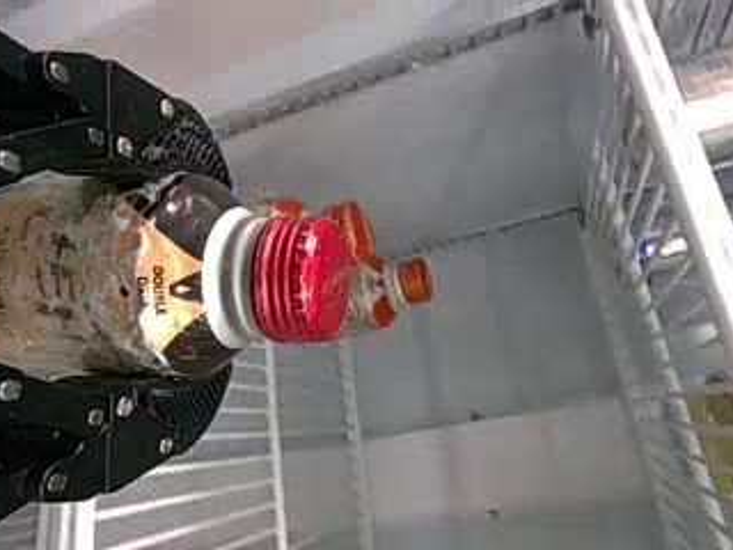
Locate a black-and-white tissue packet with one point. I don't see a black-and-white tissue packet.
Find the depth of the surface at (399, 351). 22 in.
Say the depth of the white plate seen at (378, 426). I can't see the white plate here.
